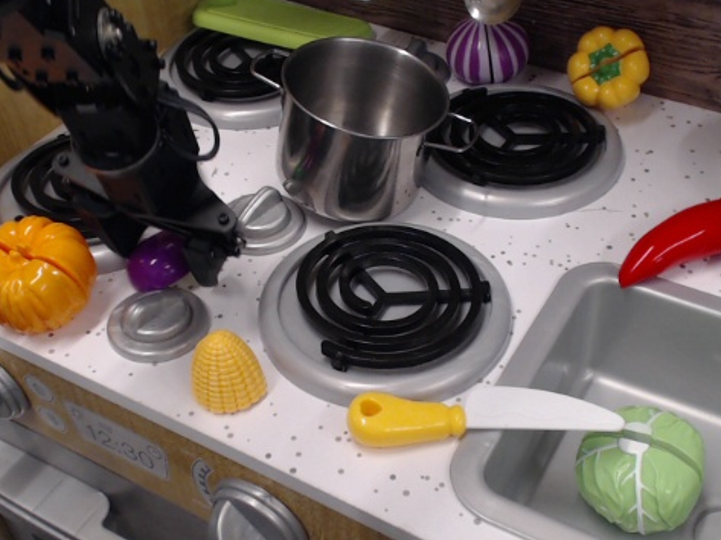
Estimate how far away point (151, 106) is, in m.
0.402
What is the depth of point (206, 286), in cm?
50.1
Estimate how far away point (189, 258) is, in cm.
47.2
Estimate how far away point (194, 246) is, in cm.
46.0
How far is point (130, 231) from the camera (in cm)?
51.3
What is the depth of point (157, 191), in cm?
44.5
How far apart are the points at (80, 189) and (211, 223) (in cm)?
8.1
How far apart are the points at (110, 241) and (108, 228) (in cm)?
1.2
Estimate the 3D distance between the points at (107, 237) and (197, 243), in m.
0.066
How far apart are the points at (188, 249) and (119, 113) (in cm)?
9.1
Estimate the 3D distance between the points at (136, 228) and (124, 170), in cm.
11.0
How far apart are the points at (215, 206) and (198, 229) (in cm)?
1.6
